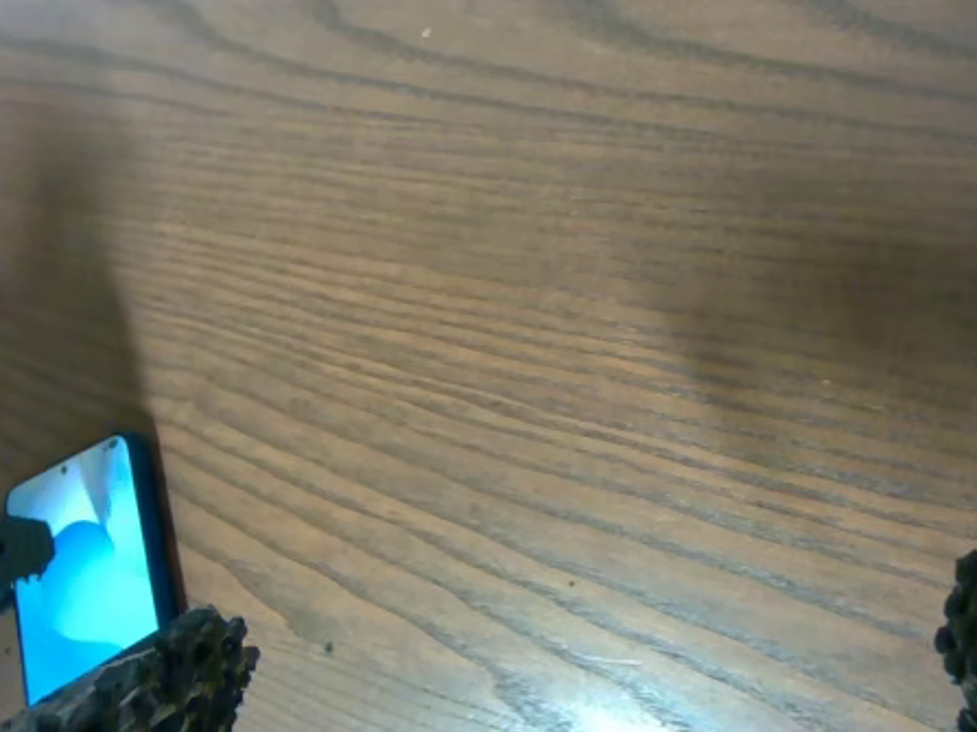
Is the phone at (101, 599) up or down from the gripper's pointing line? down
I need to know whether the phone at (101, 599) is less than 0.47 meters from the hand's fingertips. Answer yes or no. yes
